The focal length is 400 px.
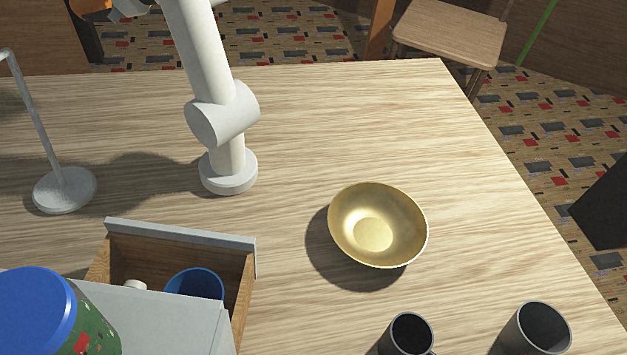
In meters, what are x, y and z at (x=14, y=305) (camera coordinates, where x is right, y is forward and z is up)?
(-0.196, 0.259, -0.084)

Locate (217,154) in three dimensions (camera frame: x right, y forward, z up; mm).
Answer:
(-181, 746, 43)

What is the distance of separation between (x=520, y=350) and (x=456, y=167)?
42.0 centimetres

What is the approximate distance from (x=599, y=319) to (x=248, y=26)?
2.254 meters

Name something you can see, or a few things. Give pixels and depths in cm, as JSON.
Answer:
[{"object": "cup", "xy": [537, 329], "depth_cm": 65.3}, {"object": "bowl", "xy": [378, 225], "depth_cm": 78.8}]

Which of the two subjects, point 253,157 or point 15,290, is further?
point 253,157

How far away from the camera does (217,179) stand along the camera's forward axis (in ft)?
2.574

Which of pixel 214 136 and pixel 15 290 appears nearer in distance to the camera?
pixel 15 290

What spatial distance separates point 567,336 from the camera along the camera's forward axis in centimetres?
59.7

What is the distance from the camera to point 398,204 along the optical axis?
799mm

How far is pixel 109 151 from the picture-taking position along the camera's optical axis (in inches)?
33.38

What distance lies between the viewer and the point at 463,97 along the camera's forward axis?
1087 mm

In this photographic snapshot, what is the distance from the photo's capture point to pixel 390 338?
576 millimetres

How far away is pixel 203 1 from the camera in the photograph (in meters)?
0.583

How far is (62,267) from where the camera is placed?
67.8cm

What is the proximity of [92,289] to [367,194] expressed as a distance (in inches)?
21.03

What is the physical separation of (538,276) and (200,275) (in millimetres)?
620

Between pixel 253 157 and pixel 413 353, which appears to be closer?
pixel 413 353
